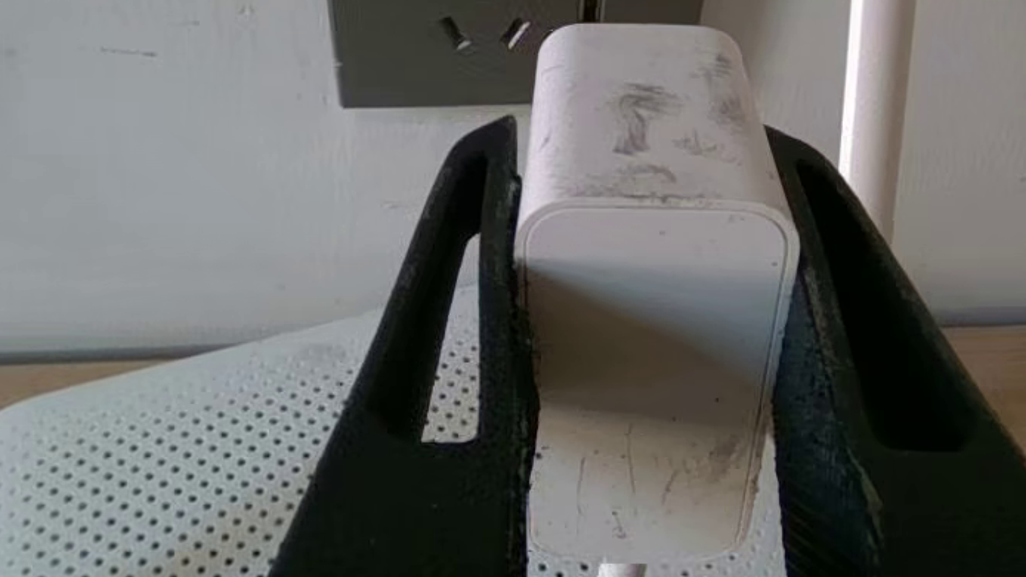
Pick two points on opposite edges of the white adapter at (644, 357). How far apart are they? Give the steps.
Physical span ≈ 6.9 cm
Endpoints: (621, 569), (681, 25)
Apparent span = sqrt((681 - 621)^2 + (569 - 25)^2) = 547 px
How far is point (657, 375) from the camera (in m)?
0.104
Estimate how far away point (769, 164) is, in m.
0.102
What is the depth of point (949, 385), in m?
0.085
